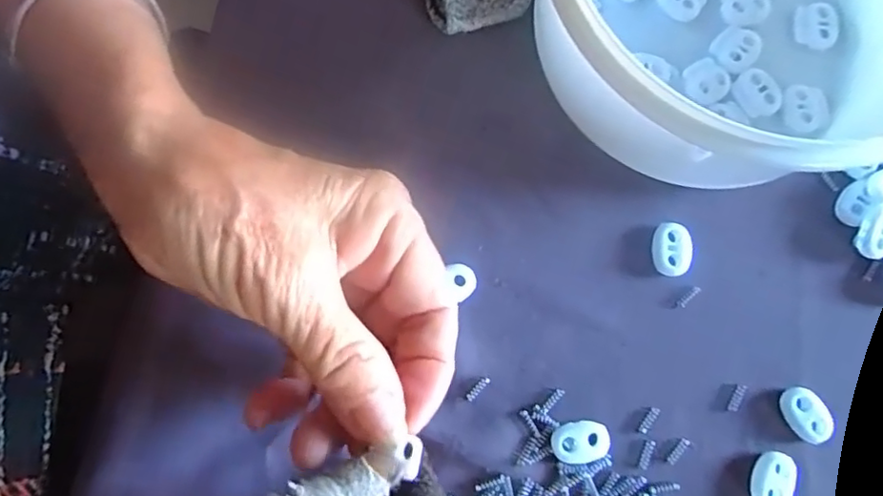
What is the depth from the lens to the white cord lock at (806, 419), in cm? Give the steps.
Opposite edges: (785, 389), (827, 440)
Actual span across the view ~ 2.7 cm
Span in pixels = sqrt((827 - 785)**2 + (440 - 389)**2) = 66 px
Focal length ~ 590 px
Distance = focal length * actual span / span in pixels = 590 * 2.7 / 66 = 24.1 cm
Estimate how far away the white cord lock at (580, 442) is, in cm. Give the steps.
Opposite edges: (550, 442), (610, 442)
Actual span across the view ~ 2.4 cm
Span in pixels = 610 - 550 = 60 px
Distance = focal length * actual span / span in pixels = 590 * 2.4 / 60 = 23.6 cm
